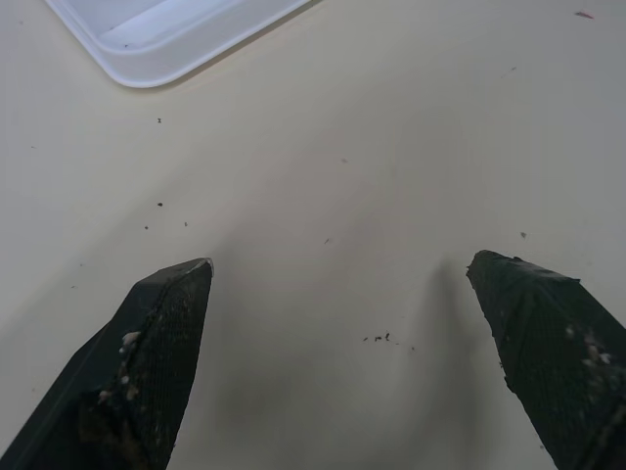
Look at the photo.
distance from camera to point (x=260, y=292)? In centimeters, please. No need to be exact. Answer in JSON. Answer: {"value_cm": 11}
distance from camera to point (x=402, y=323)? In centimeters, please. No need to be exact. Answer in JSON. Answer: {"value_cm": 11}
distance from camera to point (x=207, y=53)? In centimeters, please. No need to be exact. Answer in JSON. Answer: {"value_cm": 15}
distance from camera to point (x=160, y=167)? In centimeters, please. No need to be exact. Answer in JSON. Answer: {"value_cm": 13}
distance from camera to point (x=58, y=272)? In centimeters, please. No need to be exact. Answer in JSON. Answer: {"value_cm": 12}
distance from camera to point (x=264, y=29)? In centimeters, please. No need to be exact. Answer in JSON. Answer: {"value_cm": 15}
